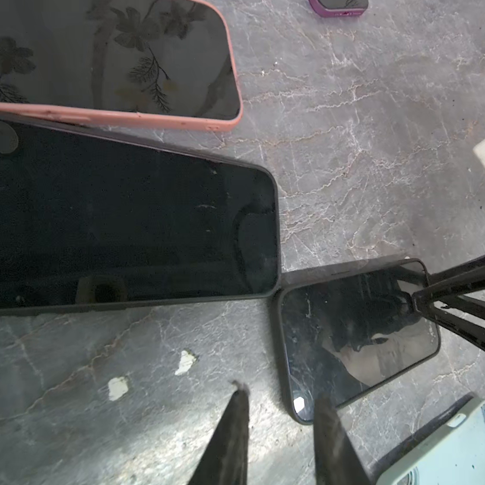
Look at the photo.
Q: which way must the dark phone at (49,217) travel sideways to end up centred in the photo?
A: right
Q: The gripper stays where it is. In which sideways direction in the picture should the phone case at (164,121) be moved to line up with it?
A: right
Q: In this photo, would you say the phone case at (164,121) is down or up from the dark phone?
A: up
Q: Would the fingertips move past the phone case at (164,121) with the gripper advancing 6 inches? Reply YES or NO.
A: YES
